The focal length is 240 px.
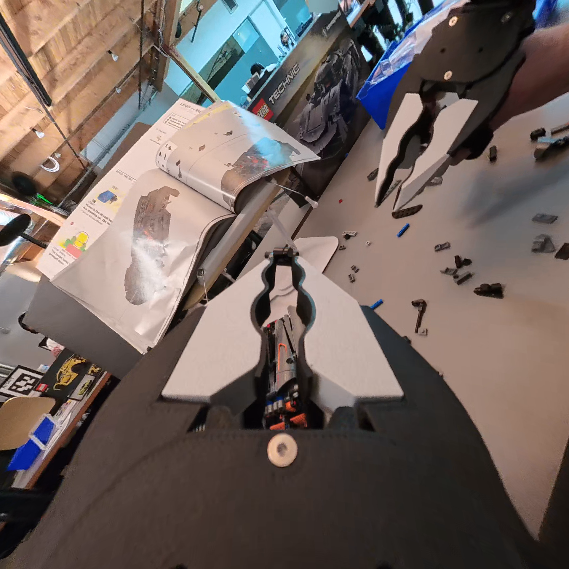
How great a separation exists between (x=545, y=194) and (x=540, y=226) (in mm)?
45

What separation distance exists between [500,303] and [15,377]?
3.298 metres

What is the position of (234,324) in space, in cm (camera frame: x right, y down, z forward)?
(-1.8, 1.4, 8.6)

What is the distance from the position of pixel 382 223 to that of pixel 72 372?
80.72 inches

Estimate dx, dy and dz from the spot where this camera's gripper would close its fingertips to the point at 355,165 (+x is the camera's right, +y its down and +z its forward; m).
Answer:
(0.178, -0.285, 0.450)

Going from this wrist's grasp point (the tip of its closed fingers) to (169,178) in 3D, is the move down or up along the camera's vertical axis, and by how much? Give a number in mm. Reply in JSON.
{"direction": "up", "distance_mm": 168}

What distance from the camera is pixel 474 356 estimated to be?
8.77 inches

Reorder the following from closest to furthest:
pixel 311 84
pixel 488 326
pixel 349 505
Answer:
1. pixel 349 505
2. pixel 488 326
3. pixel 311 84

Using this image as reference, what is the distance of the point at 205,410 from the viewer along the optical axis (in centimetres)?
6.1

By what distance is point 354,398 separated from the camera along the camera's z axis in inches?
2.46

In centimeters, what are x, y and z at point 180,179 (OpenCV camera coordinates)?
(-17.8, -17.9, 40.7)

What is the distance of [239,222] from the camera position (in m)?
0.377

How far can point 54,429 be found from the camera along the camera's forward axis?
5.199 ft

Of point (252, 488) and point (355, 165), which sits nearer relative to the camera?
point (252, 488)

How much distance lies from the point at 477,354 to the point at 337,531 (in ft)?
0.823

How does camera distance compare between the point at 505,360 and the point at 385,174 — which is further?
the point at 385,174

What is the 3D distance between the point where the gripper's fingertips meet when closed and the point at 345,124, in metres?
0.672

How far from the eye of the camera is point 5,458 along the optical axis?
5.635 feet

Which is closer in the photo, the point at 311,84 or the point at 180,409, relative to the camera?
the point at 180,409

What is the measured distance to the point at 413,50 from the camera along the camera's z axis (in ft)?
1.484

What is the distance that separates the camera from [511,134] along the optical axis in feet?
1.077

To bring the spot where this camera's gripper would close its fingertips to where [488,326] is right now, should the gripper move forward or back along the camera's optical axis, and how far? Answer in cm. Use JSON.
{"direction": "forward", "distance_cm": 7.6}

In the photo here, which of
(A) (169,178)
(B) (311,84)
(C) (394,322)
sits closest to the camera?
(C) (394,322)

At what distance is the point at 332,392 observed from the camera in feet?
0.216

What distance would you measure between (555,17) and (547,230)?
43.6 cm

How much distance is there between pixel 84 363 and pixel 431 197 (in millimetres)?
2098

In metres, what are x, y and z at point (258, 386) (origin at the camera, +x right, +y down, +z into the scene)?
(-0.008, 0.031, 0.072)
